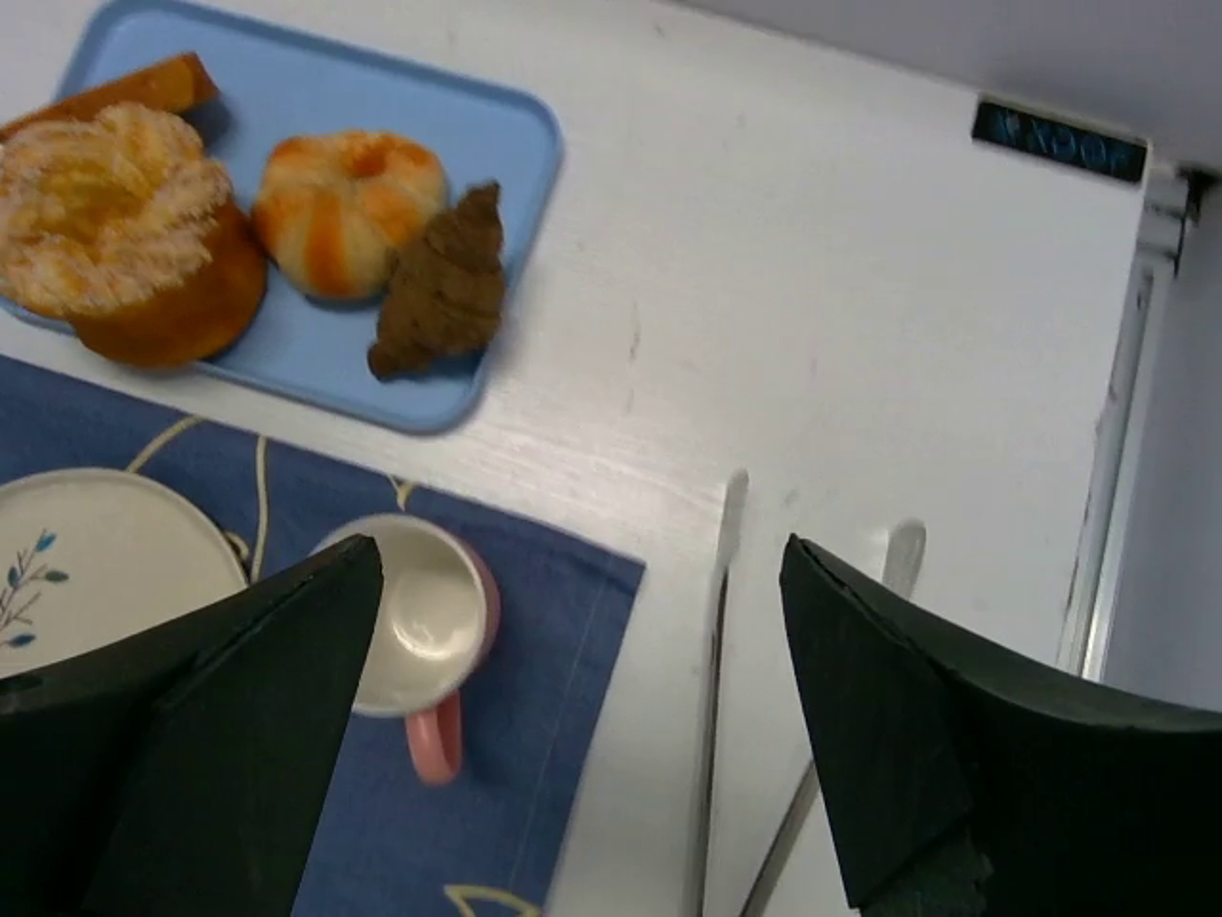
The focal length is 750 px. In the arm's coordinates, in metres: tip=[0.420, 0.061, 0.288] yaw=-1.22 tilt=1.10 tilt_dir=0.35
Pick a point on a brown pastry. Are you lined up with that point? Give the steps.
Brown pastry: pixel (447, 285)
Spot straight below the gripper: (596, 605)
Gap right in the image ≈ -0.077 m
Gap up in the image ≈ 0.155 m
Image right, in the arm's axes = (cos(yaw), sin(yaw)) = (cos(-1.22), sin(-1.22)) = (0.344, -0.939)
Image up, in the arm's axes = (-sin(yaw), cos(yaw)) = (0.939, 0.344)
Move = gap right × image right + gap up × image up = -0.077 × (0.344, -0.939) + 0.155 × (0.939, 0.344) = (0.119, 0.126) m
New position = tip + move = (0.420, 0.061) + (0.119, 0.126) = (0.539, 0.187) m
Distance to move = √(0.119² + 0.126²) = 0.173 m
Lined up (within 0.02 m)? 0.173 ≥ 0.02, so no
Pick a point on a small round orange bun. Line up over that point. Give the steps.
Small round orange bun: pixel (346, 199)
Spot straight below the gripper: (596, 605)
Gap right in the image ≈ -0.139 m
Gap up in the image ≈ 0.213 m
Image right, in the arm's axes = (cos(yaw), sin(yaw)) = (cos(-1.22), sin(-1.22)) = (0.344, -0.939)
Image up, in the arm's axes = (-sin(yaw), cos(yaw)) = (0.939, 0.344)
Move = gap right × image right + gap up × image up = -0.139 × (0.344, -0.939) + 0.213 × (0.939, 0.344) = (0.152, 0.204) m
New position = tip + move = (0.420, 0.061) + (0.152, 0.204) = (0.572, 0.265) m
Distance to move = √(0.152² + 0.204²) = 0.254 m
Lined up before the move (within 0.02 m)? 0.254 ≥ 0.02, so no
